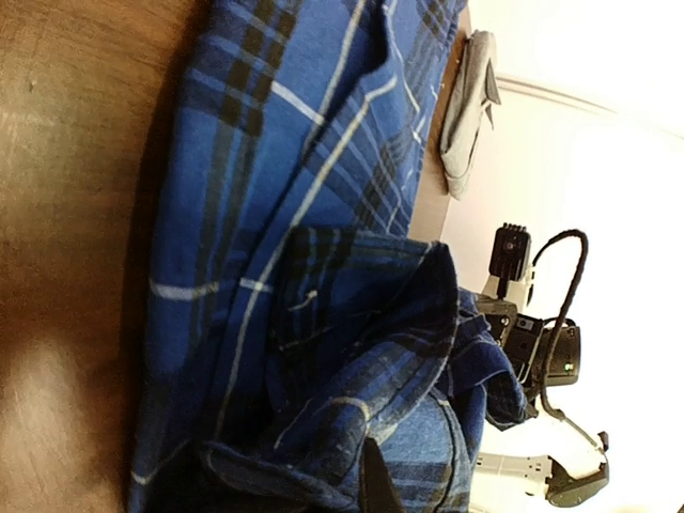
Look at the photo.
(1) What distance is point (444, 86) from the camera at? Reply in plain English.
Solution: Somewhere near 36.2 cm.
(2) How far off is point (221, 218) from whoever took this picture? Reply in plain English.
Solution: 9.1 cm from the camera.
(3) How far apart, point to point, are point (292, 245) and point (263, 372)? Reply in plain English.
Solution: I get 5.8 cm.
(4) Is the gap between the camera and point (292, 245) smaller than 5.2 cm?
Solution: no
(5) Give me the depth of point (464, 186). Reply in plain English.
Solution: Point (464, 186) sits about 56.5 cm away.
